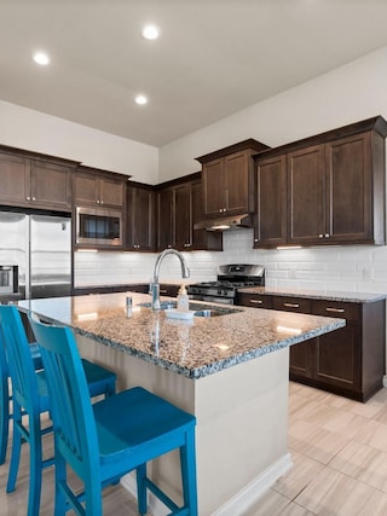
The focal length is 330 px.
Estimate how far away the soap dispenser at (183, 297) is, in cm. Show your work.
Opposite edges: (182, 284), (182, 311)
True size ≈ 15.5 cm
Apparent size = 311 - 284 = 27 px
Depth = focal length * true size / apparent size = 330 * 15.5 / 27 = 189.4 cm
